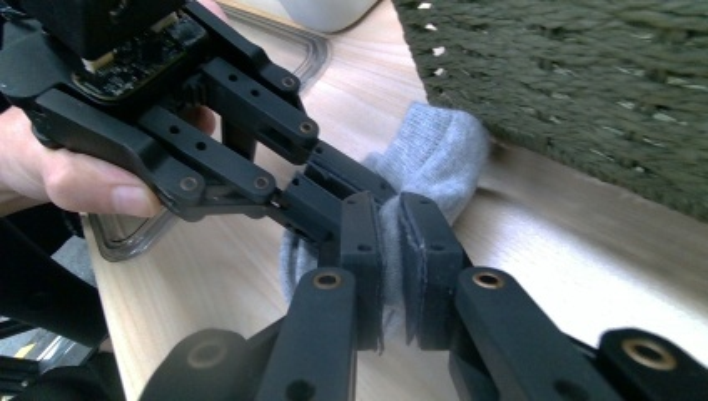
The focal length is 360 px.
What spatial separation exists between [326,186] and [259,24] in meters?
0.235

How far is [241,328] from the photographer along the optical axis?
0.162 metres

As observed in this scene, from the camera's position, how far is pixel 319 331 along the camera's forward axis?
0.182 feet

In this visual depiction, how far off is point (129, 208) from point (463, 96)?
13.4 centimetres

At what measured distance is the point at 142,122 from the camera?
11.9 cm

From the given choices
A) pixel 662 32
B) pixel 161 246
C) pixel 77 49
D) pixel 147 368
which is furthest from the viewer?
pixel 161 246

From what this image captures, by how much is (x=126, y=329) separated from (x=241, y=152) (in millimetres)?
117

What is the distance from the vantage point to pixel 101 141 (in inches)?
4.38

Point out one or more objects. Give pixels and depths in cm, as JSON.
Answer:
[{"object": "basket", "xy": [585, 82], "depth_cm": 10.3}]

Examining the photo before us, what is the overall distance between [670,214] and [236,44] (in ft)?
0.539

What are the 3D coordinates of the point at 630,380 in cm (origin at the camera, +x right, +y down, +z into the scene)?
(3.8, 2.4, 4.9)

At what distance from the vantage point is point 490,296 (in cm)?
6.4

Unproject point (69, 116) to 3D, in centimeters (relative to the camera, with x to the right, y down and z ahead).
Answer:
(-8.6, -2.5, 10.9)

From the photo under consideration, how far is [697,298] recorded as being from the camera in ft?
0.331

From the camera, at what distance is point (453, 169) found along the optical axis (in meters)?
0.117

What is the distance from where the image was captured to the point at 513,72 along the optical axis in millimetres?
121

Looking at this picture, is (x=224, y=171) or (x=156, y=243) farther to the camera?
(x=156, y=243)

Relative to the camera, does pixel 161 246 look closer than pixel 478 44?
No
